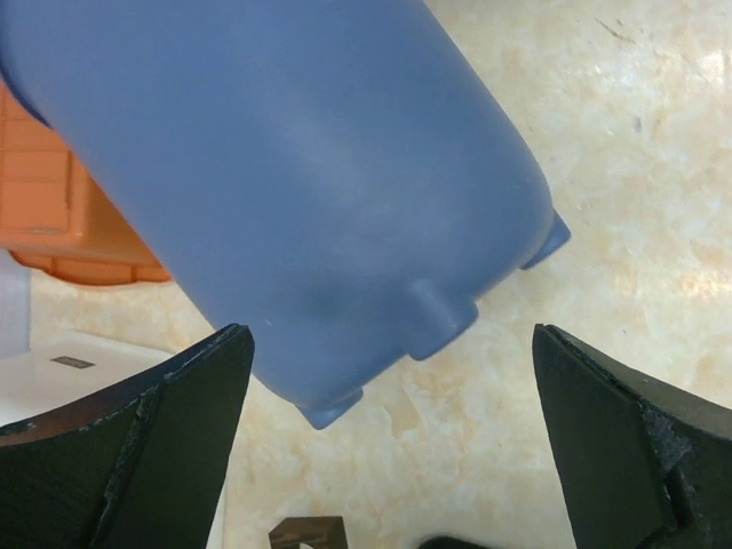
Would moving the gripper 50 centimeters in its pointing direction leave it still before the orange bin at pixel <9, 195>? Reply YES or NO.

NO

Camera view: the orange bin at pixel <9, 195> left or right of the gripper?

left

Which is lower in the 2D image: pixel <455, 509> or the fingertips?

pixel <455, 509>

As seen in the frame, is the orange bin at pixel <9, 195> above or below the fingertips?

above

